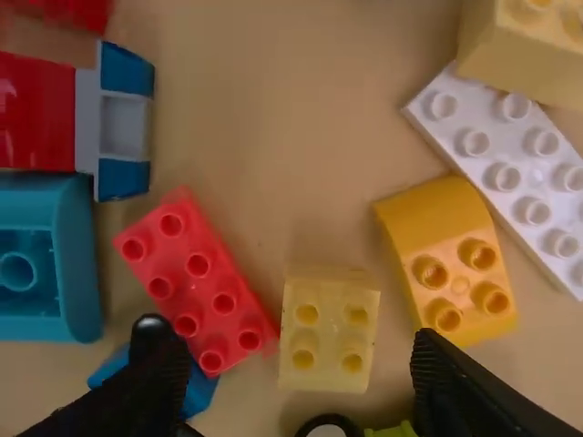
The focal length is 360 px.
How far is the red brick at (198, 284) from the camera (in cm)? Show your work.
Physical span ≈ 6.2 cm
Opposite edges: (148, 214), (248, 354)
Apparent span = sqrt((248 - 148)^2 + (354 - 214)^2) = 172 px
Distance = focal length * physical span / apparent span = 360 * 6.2 / 172 = 13.0 cm
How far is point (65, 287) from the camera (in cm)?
11.7
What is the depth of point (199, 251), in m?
0.125
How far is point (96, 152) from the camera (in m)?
0.115
